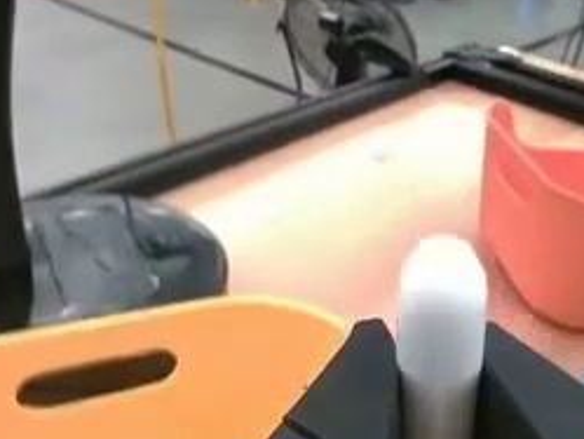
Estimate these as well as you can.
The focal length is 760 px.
Point 193,343 sits 24.2 cm from the camera.
The white-capped marker at pixel 432,404 lies at roughly 8.8 cm from the camera.
The estimated depth of point 113,92 from the camera is 299.8 cm.
The direct distance between point 275,348 and the white-capped marker at pixel 432,404 works out to 16.2 cm.
Comparing point 566,362 with point 94,151, the object at greater depth is point 94,151.
The z-distance from the camera to point 338,106 is 60.7 cm.
The range from the camera to point 275,348 is 24.7 cm.
